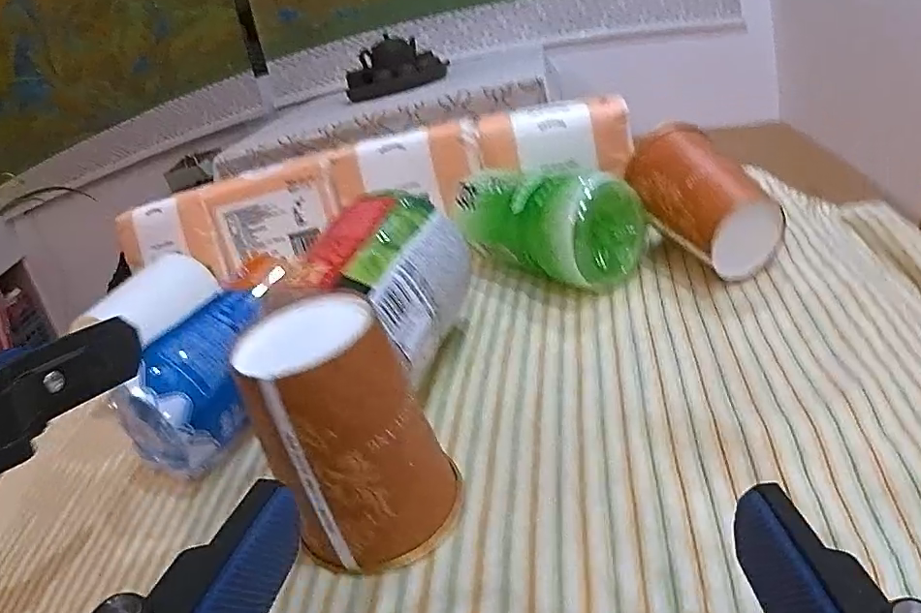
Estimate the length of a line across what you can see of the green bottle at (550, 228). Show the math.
Actual size ~ 6.1 cm
Opposite edges: (550, 277), (551, 172)
Size in the image = sqrt((551 - 550)**2 + (277 - 172)**2) = 105 px
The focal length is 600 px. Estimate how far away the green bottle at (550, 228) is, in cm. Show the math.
Distance from the camera = focal length * actual size / size in the image = 600 * 6.1 / 105 = 34.9 cm
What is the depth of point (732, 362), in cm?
26.6
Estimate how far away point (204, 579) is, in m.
0.07
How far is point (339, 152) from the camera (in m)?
0.43
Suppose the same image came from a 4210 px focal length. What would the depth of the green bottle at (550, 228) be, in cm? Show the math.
Distance from the camera = focal length * actual size / size in the image = 4210 * 6.1 / 105 = 244.6 cm
